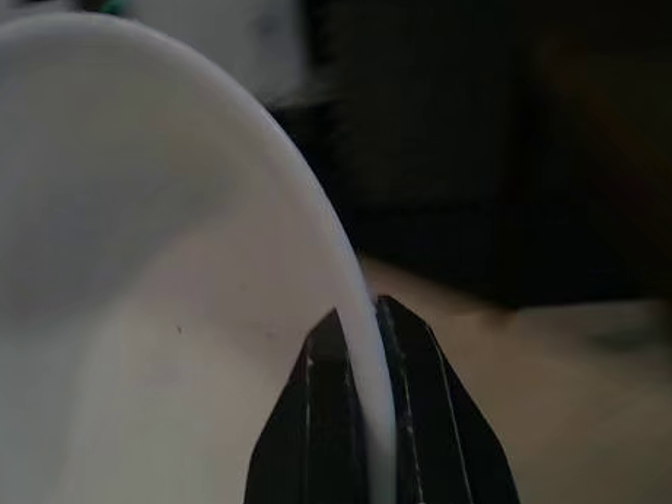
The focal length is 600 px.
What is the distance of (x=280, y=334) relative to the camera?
10.6cm

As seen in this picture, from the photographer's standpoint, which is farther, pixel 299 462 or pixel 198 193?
pixel 198 193

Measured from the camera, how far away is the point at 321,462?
0.223 feet

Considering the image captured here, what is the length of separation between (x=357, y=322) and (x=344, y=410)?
0.011 meters

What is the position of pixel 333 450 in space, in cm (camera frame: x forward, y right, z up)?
(6.9, 0.0, -2.3)

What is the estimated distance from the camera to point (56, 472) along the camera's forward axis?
12.9 centimetres

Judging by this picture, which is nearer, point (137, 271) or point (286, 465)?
point (286, 465)

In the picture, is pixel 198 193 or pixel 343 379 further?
pixel 198 193

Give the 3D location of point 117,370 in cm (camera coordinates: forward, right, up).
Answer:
(12.9, -4.8, -2.6)

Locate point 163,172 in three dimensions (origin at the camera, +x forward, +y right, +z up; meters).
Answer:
(0.111, -0.032, 0.015)

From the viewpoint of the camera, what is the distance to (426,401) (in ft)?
0.234

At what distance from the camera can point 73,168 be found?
0.118 metres

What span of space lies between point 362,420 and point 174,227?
0.061 metres

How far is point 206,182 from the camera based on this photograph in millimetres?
107

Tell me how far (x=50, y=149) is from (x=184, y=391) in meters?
0.056

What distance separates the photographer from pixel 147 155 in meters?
0.110

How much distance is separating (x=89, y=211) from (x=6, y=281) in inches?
1.13

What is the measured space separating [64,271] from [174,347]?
0.031 metres

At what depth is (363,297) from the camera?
2.98 inches

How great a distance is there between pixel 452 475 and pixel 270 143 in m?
0.046

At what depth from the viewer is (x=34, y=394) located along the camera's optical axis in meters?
0.132
